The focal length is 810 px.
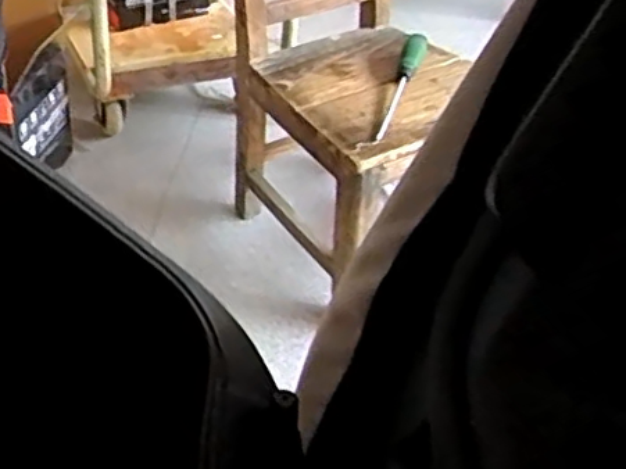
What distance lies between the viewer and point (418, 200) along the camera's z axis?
253 mm

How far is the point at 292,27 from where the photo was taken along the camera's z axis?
1351mm

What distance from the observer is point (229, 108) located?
1576 millimetres

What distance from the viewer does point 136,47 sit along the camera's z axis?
1.456 metres

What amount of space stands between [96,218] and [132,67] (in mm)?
1268

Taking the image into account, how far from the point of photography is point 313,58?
1.130 meters

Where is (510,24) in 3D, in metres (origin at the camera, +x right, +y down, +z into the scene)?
(0.053, -0.057, 0.224)

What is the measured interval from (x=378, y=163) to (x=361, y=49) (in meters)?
0.280

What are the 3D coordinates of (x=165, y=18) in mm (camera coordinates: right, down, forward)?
(-287, -424, 1538)

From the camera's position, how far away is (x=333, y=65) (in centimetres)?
110.7

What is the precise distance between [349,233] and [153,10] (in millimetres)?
723

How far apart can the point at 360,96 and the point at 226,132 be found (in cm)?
56.6

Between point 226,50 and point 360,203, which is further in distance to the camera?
point 226,50

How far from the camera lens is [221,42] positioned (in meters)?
1.538

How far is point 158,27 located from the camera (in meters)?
1.495

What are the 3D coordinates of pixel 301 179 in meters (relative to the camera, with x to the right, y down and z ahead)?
(-0.020, -0.096, 1.392)

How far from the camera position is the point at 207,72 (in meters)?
1.443

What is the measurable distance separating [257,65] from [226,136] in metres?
0.466

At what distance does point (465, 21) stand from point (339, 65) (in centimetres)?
100.7
